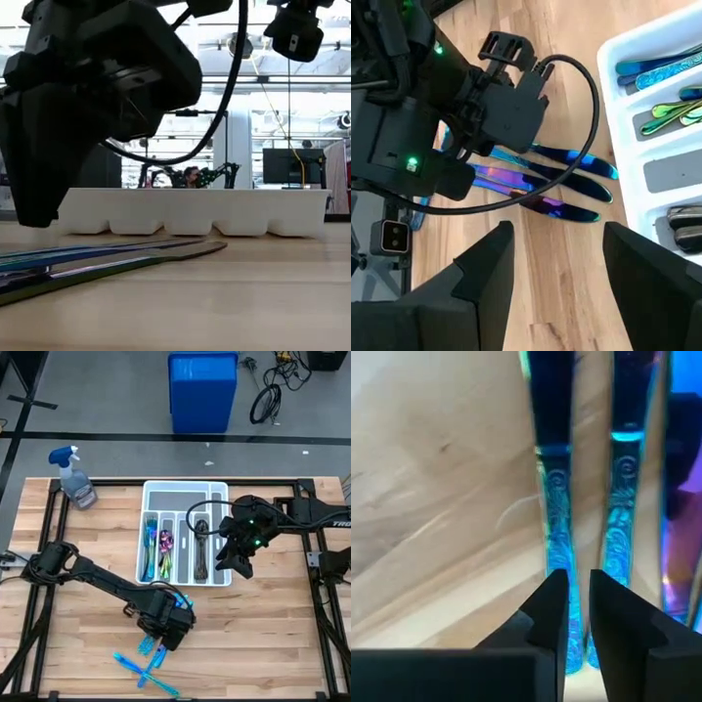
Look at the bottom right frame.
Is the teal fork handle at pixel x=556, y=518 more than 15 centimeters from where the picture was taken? no
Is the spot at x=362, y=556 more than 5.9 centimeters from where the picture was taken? yes
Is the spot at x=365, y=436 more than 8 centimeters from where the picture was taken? yes
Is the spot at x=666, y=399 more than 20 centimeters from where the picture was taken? no
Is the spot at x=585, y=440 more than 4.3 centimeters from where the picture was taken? yes
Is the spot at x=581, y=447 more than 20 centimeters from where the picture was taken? no
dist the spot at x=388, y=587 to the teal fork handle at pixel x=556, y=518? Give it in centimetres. 7.8 centimeters
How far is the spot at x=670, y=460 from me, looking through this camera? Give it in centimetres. 10.4 centimeters
